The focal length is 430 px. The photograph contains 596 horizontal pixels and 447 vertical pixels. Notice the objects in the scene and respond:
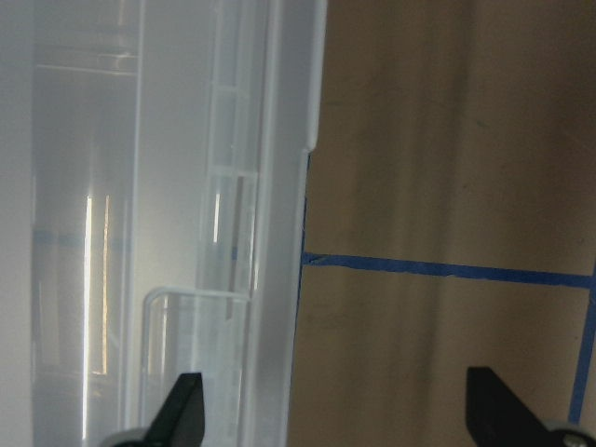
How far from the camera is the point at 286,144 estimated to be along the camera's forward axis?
0.156 metres

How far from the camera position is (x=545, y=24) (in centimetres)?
31.3

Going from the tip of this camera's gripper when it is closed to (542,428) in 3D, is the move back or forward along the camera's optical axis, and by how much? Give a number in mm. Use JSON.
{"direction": "back", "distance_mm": 51}

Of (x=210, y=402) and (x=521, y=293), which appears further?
(x=521, y=293)

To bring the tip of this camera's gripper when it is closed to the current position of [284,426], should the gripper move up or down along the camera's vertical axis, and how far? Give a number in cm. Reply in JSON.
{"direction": "down", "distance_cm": 2.6}

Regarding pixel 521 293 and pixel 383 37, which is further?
pixel 521 293

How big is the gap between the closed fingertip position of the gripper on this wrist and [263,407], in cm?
3.4

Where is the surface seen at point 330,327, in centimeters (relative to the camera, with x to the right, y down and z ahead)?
(2.4, 8.2, 34.3)

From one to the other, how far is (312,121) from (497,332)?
270 mm

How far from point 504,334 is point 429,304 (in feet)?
0.211

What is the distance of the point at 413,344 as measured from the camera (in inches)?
13.55

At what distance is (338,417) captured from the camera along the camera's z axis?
1.156ft

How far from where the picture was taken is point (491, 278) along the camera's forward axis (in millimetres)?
337

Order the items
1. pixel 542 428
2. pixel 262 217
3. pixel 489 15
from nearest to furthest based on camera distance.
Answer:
pixel 542 428 < pixel 262 217 < pixel 489 15

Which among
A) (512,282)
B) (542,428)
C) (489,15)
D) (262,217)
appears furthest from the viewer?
(512,282)

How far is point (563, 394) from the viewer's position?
0.348 meters

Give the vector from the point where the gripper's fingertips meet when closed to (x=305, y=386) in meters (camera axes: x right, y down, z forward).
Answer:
(-0.007, 0.074, 0.189)

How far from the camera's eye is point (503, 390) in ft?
0.413

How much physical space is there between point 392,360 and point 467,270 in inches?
3.66

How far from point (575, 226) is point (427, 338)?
5.59 inches

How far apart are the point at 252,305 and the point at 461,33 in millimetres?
262

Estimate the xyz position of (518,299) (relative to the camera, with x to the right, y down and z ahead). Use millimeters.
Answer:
(171, 59, 339)

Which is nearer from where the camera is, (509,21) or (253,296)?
(253,296)

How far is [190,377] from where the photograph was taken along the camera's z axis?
0.138m

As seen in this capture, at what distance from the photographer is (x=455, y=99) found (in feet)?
1.051

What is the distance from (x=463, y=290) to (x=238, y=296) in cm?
22.1

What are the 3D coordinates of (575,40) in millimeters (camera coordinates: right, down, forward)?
(202, -134, 314)
